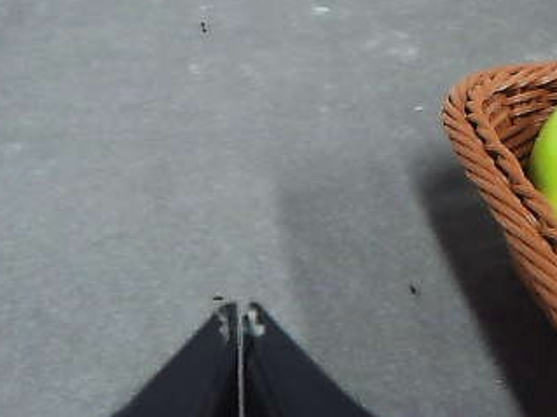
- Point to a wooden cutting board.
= No wooden cutting board in this image.
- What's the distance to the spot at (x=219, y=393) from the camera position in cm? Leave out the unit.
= 10.2
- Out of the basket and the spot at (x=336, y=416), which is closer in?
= spot at (x=336, y=416)
